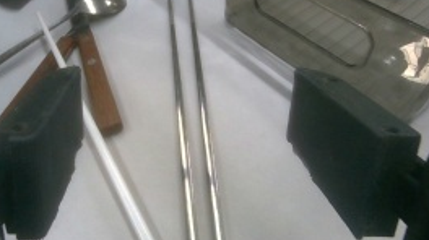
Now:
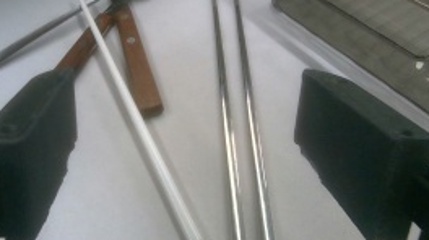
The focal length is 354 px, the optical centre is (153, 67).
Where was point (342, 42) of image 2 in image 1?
[288, 54]
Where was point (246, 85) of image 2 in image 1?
[200, 98]
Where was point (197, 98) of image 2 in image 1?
[155, 114]
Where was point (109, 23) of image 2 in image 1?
[71, 46]
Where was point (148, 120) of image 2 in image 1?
[108, 138]
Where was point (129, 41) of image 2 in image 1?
[90, 62]
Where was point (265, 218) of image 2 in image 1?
[218, 225]
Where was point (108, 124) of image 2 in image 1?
hidden
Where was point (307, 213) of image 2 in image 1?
[257, 218]
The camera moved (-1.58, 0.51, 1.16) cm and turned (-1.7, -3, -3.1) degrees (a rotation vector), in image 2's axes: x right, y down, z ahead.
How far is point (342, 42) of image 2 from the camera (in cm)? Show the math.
In image 1: (288, 54)
Lens distortion: small
With the camera's turn undone = (288, 54) rotated by (1.7, 3, 3.1) degrees = (311, 51)
Parallax in x = 311 - 342 = -31 px
Pixels from centre = 311 - 153 = 158 px
Depth = (focal length * move right - pixels from centre * move ahead) / parallax = (354 * (-1.58) - 158 * 1.16) / (-31) = (-559.32 - 183.28) / (-31) = -742.6 / (-31) = 24.0 cm
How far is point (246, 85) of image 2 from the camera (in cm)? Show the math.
In image 1: (200, 98)
Lens distortion: small
With the camera's turn undone = (200, 98) rotated by (1.7, 3, 3.1) degrees = (217, 91)
Parallax in x = 217 - 246 = -29 px
Pixels from centre = 217 - 153 = 64 px
Depth = (focal length * move right - pixels from centre * move ahead) / parallax = (354 * (-1.58) - 64 * 1.16) / (-29) = (-559.32 - 74.24) / (-29) = -633.56 / (-29) = 21.8 cm
